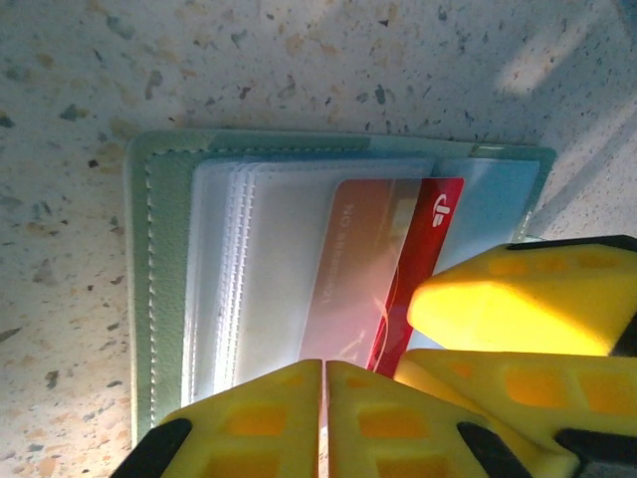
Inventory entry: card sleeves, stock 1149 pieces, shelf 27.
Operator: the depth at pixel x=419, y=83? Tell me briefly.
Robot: Estimated at 0.103 m.
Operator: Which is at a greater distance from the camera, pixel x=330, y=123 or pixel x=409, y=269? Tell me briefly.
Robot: The more distant is pixel x=409, y=269.
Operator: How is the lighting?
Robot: The lighting is uneven, with bright patches of light and softer shadows across the surface.
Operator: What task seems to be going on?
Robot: Possibly handling a card in a card holder
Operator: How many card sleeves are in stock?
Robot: 1149 pieces
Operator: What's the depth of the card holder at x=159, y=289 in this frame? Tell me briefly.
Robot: About 0.083 m from the camera.
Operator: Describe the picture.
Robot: Yellow gripper fingers are over an open green card holder with clear sleeves and a red-striped card, lying on a speckled surface.
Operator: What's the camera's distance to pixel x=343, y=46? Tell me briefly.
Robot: About 0.085 m from the camera.
